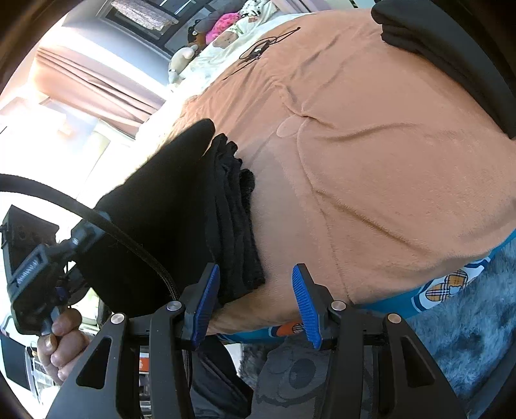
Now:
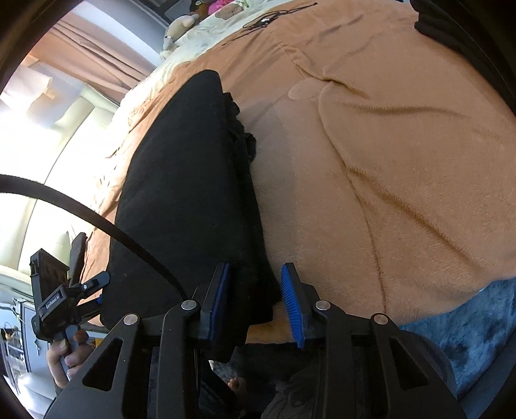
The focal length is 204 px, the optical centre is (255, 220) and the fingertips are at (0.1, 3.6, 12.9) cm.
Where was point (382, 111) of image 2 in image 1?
[345, 138]
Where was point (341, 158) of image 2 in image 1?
[310, 183]
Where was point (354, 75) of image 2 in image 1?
[326, 107]
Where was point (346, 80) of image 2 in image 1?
[318, 114]
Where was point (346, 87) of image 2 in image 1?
[318, 121]
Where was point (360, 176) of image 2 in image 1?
[322, 194]
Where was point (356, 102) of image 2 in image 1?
[325, 135]
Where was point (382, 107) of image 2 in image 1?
[344, 135]
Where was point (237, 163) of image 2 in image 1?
[226, 188]
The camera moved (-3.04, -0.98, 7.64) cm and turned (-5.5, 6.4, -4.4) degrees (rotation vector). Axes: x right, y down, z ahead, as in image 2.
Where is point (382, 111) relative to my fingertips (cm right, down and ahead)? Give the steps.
In image 1: (345, 138)
Lens distortion: too large to triangulate
Estimated depth ≈ 14.9 cm
Right of the camera ≈ 12.5 cm
Down from the camera ≈ -10.7 cm
From the fingertips = (right, down, depth) - fingertips = (12.5, -10.7, 14.9) - (0.1, 3.6, 12.9) = (12.4, -14.3, 2.0) cm
Between the fingers? no
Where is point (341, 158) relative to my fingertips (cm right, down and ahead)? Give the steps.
In image 1: (310, 183)
Lens distortion: too large to triangulate
Estimated depth ≈ 16.5 cm
Right of the camera ≈ 7.7 cm
Down from the camera ≈ -5.6 cm
From the fingertips = (right, down, depth) - fingertips = (7.7, -5.6, 16.5) - (0.1, 3.6, 12.9) = (7.6, -9.2, 3.6) cm
Between the fingers? no
